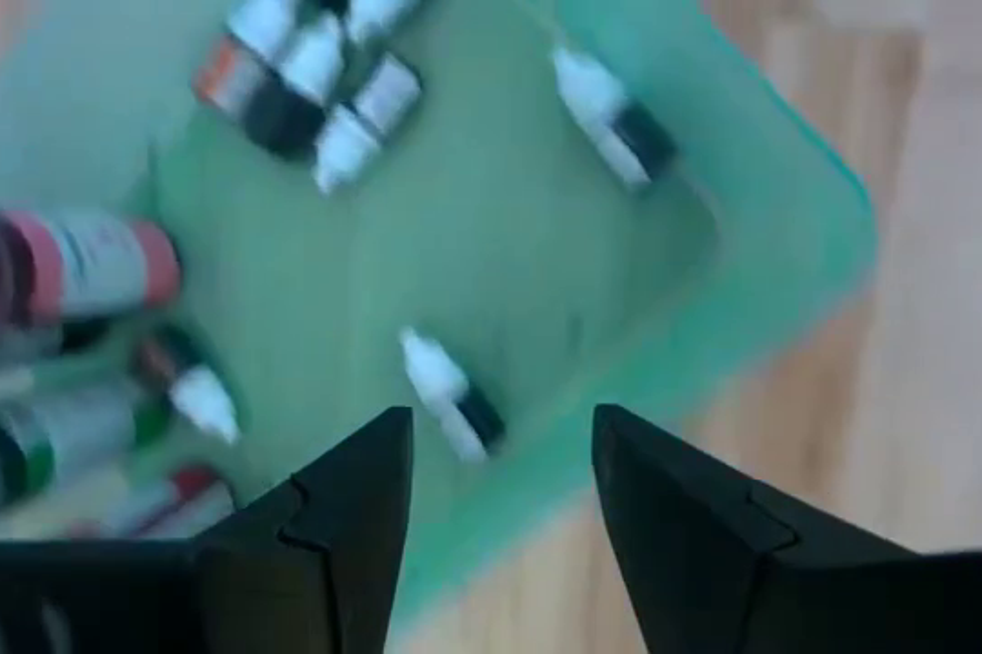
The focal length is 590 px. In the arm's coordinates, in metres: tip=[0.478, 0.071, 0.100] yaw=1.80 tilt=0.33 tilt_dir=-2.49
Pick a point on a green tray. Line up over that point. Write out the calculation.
Green tray: pixel (604, 297)
Going straight down, the gripper lands at: (522, 373)
Offset right in the image ≈ 0.028 m
Offset up in the image ≈ 0.026 m
Image right, in the arm's axes = (cos(yaw), sin(yaw)) = (cos(1.80), sin(1.80)) = (-0.227, 0.974)
Image up, in the arm's axes = (-sin(yaw), cos(yaw)) = (-0.974, -0.227)
Move = offset right · image right + offset up · image up = 0.028 · (-0.227, 0.974) + 0.026 · (-0.974, -0.227) = (-0.032, 0.021) m
New position = tip + move = (0.478, 0.071) + (-0.032, 0.021) = (0.446, 0.092) m
Length of the move = √((-0.032)² + 0.021²) = 0.038 m
Lined up already (within 0.02 m)? 0.038 ≥ 0.02, so no
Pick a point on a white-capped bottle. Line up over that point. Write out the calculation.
White-capped bottle: pixel (468, 416)
Going straight down, the gripper lands at: (522, 373)
Offset right in the image ≈ -0.017 m
Offset up in the image ≈ -0.013 m
Image right, in the arm's axes = (cos(yaw), sin(yaw)) = (cos(1.80), sin(1.80)) = (-0.227, 0.974)
Image up, in the arm's axes = (-sin(yaw), cos(yaw)) = (-0.974, -0.227)
Move = offset right · image right + offset up · image up = -0.017 · (-0.227, 0.974) + (-0.013) · (-0.974, -0.227) = (0.017, -0.014) m
New position = tip + move = (0.478, 0.071) + (0.017, -0.014) = (0.495, 0.057) m
Length of the move = √(0.017² + (-0.014)²) = 0.022 m
Lined up already (within 0.02 m)? 0.022 ≥ 0.02, so no
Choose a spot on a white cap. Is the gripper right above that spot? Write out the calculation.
White cap: pixel (310, 69)
Going straight down, the gripper lands at: (522, 373)
Offset right in the image ≈ -0.067 m
Offset up in the image ≈ 0.100 m
Image right, in the arm's axes = (cos(yaw), sin(yaw)) = (cos(1.80), sin(1.80)) = (-0.227, 0.974)
Image up, in the arm's axes = (-sin(yaw), cos(yaw)) = (-0.974, -0.227)
Move = offset right · image right + offset up · image up = -0.067 · (-0.227, 0.974) + 0.100 · (-0.974, -0.227) = (-0.082, -0.088) m
New position = tip + move = (0.478, 0.071) + (-0.082, -0.088) = (0.396, -0.017) m
Length of the move = √((-0.082)² + (-0.088)²) = 0.120 m
Lined up (within 0.02 m)? 0.120 ≥ 0.02, so no
